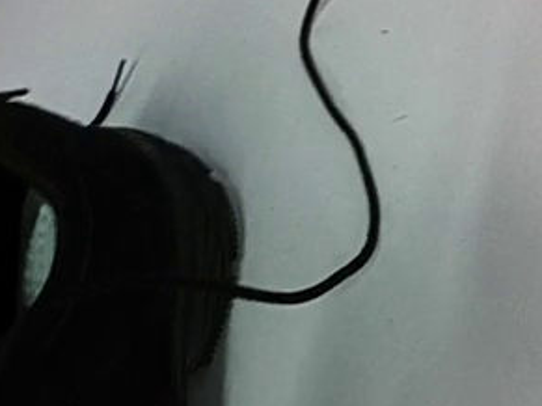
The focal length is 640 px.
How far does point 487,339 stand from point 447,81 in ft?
0.39

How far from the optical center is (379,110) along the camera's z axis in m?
0.28

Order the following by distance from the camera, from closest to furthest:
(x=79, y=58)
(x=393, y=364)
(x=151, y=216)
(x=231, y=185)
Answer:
1. (x=151, y=216)
2. (x=393, y=364)
3. (x=231, y=185)
4. (x=79, y=58)

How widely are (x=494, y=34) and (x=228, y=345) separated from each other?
18.5cm

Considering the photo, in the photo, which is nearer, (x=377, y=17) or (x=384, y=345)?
(x=384, y=345)

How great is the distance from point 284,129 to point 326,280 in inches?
3.01

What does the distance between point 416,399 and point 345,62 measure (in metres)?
0.16

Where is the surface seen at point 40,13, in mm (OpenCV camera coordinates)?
(-151, -128, 396)

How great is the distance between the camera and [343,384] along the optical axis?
0.783 ft

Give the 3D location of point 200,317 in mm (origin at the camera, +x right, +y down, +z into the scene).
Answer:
(-27, 43, 236)

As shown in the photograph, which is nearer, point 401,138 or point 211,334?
point 211,334

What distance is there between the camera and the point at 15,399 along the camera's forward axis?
0.18m

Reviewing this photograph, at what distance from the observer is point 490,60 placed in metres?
0.28

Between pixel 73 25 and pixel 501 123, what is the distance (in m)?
0.26

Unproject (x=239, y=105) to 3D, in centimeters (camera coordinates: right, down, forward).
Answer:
(-1.5, -4.7, 30.9)

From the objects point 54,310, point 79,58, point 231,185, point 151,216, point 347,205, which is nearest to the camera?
point 54,310

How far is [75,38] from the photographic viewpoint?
0.37m

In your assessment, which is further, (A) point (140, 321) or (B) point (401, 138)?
(B) point (401, 138)

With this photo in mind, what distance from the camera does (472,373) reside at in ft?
0.74

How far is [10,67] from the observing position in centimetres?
38.3

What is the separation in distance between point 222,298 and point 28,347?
93mm

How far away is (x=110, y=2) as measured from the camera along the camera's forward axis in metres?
0.37

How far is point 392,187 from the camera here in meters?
0.27
